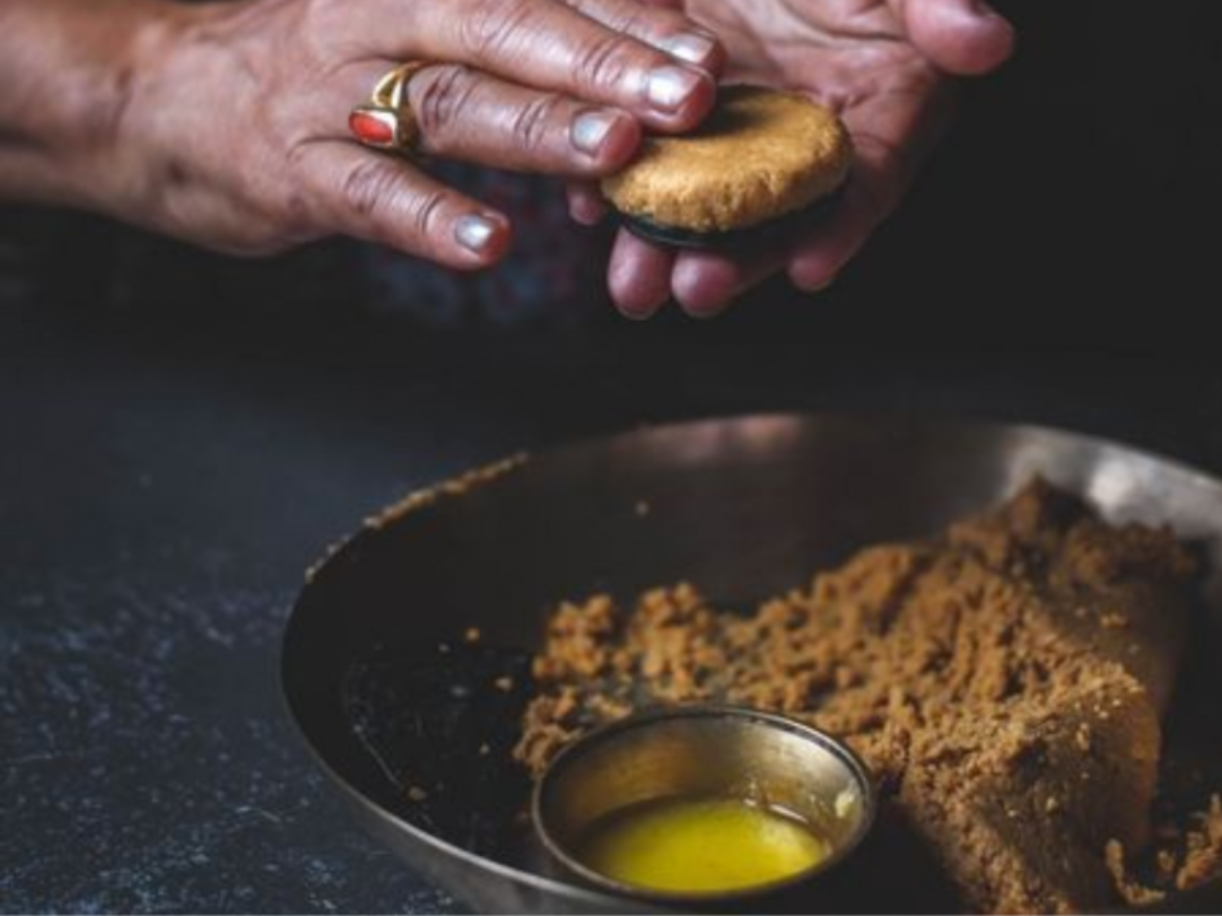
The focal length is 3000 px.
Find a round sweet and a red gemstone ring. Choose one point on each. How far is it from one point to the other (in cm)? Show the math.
Round sweet: at (738, 164), depth ~ 68.9 cm
Red gemstone ring: at (387, 113), depth ~ 72.6 cm
Offset across the image ~ 8.7 cm
Depth offset = 72.6 - 68.9 = 3.7 cm
Straight-line distance = sqrt(offset across the image**2 + depth offset**2) = sqrt(8.7**2 + 3.7**2) = 9.5 cm
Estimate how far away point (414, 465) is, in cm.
87.1
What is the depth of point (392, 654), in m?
0.74
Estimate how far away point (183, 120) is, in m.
0.79
